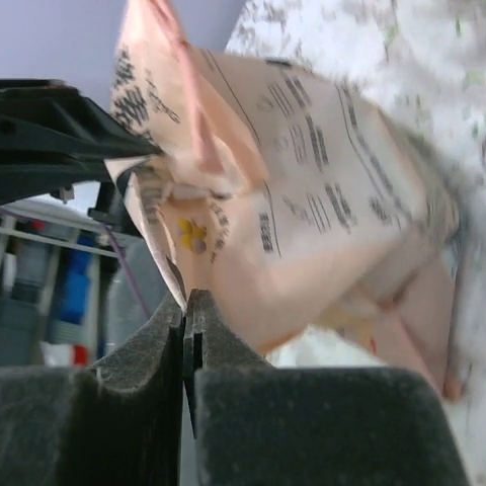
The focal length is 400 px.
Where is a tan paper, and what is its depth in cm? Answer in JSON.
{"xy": [284, 197], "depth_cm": 16.7}
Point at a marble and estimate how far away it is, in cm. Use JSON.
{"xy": [443, 65], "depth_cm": 25.8}
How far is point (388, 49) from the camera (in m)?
0.308
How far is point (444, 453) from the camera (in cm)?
3.0
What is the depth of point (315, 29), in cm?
41.3
